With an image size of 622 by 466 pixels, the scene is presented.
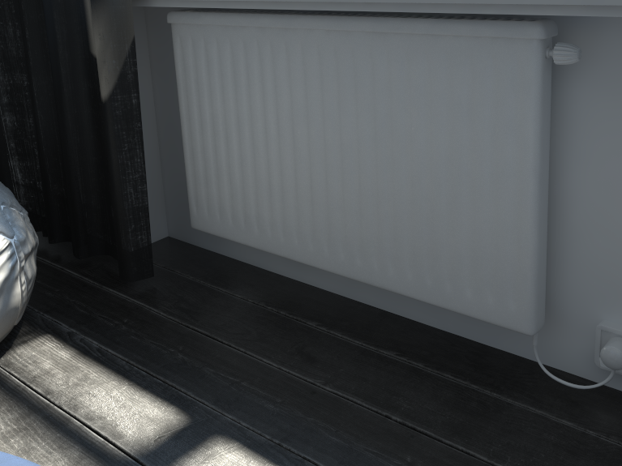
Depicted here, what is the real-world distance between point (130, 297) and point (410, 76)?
0.96m

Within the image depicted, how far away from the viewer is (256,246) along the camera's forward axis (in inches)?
72.3

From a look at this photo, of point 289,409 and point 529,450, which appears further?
point 289,409

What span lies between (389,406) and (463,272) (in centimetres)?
29

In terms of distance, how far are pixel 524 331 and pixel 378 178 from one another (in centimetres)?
41

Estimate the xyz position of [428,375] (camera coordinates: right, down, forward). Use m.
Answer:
(0.24, 0.28, 1.49)

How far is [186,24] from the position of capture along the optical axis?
174 centimetres

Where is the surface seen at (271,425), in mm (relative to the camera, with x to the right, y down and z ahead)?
(-72, 348, 1380)

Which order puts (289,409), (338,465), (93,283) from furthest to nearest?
(93,283) > (289,409) > (338,465)

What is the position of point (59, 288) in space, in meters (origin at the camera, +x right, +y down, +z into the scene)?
(-0.67, 0.14, 1.95)

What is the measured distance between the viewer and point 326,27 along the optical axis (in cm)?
145

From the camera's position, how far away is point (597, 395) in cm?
140

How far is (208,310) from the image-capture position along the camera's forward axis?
1.79 meters

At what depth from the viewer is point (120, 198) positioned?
183 centimetres

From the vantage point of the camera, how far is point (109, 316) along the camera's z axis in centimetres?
179

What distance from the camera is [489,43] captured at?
4.05 feet

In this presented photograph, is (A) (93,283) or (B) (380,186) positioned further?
(A) (93,283)

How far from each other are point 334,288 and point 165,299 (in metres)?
0.43

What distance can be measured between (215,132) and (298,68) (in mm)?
350

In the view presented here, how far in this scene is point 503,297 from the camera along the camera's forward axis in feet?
4.59

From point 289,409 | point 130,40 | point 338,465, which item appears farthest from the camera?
point 130,40

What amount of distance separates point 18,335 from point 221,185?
59 cm

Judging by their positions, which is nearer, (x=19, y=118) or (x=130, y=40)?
(x=130, y=40)
